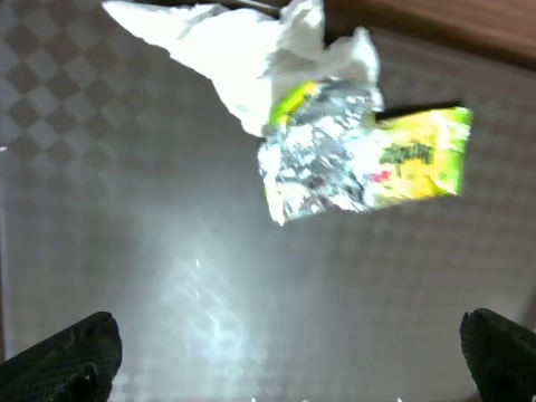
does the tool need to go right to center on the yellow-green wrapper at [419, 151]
yes
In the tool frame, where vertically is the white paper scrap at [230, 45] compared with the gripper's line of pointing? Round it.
6 cm up
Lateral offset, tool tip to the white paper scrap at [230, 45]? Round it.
3 cm to the left
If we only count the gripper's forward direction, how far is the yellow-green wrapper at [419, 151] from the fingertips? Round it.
roughly 14 cm
